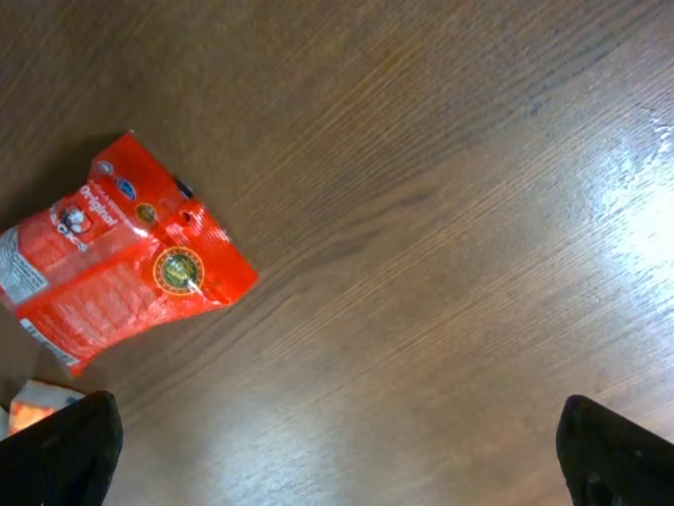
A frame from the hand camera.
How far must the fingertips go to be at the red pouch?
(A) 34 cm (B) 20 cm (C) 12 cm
(B)
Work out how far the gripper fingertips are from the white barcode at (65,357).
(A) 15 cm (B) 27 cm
(B)
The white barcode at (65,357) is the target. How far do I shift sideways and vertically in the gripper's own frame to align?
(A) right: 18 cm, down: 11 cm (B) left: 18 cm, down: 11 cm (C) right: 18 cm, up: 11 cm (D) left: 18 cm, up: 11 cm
(B)
